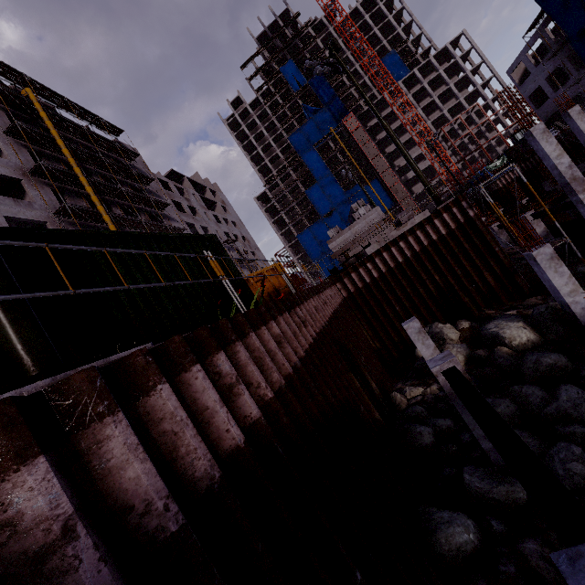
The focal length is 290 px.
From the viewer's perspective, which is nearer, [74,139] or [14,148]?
[14,148]

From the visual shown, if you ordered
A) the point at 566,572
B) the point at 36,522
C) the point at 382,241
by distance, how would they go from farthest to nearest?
the point at 382,241 > the point at 566,572 > the point at 36,522

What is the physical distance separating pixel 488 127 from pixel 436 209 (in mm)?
73780

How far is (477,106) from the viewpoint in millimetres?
68812

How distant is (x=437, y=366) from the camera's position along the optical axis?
6.57 m

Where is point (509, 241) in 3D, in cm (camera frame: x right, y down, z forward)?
(1728, -404, 2328)

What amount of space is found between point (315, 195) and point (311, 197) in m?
1.31

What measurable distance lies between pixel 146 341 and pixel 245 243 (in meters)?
59.2

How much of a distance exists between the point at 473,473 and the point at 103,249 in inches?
334

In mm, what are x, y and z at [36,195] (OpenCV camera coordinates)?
(-20175, -7660, 23016)

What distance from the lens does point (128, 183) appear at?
35.8 metres

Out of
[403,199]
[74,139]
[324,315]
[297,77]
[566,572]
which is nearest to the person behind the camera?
[566,572]

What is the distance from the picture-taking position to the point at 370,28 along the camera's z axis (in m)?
76.5

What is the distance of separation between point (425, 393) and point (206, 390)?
10503 millimetres

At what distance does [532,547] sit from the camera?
5.15 meters

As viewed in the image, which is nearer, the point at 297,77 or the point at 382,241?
the point at 382,241

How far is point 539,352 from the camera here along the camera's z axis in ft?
32.6

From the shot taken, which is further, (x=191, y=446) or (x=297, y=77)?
(x=297, y=77)

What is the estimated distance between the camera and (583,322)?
10023 mm

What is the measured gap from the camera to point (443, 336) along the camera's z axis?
13.3 m

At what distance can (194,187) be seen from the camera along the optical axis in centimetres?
6003

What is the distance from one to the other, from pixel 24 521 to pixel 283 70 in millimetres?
96106

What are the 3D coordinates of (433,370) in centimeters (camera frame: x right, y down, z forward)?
(319, 176, 660)
